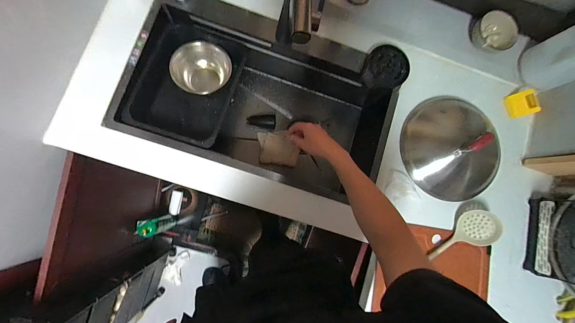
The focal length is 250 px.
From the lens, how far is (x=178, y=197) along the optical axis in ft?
4.516

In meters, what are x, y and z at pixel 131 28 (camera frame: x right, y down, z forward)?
(-0.416, -0.355, 0.680)

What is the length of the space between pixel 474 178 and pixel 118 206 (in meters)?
1.201

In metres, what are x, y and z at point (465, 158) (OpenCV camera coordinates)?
(0.479, -0.007, 0.685)

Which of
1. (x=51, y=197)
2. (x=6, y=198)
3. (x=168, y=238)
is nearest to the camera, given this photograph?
(x=6, y=198)

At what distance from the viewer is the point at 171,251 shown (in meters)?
1.388

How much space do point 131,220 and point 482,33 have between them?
4.564ft

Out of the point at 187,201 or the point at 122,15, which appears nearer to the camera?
the point at 122,15

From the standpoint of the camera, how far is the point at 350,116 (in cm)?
95.6

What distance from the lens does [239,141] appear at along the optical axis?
902 millimetres

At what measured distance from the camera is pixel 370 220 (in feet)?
1.608

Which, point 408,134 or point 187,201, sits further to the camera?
point 187,201

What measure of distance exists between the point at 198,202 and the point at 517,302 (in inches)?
55.13

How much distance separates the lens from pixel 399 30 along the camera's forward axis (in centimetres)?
83.1

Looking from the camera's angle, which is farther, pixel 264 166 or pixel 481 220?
pixel 264 166

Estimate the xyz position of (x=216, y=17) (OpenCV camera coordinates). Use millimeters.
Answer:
(-225, -460, 809)

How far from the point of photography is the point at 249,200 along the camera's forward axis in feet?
2.275

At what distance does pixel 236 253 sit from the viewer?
1.488 m

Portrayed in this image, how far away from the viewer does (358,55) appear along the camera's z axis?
735mm

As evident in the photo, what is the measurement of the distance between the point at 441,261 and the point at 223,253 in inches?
44.14

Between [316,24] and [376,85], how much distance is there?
252mm

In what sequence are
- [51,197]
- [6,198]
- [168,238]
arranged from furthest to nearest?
[168,238], [51,197], [6,198]

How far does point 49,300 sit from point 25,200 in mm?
273
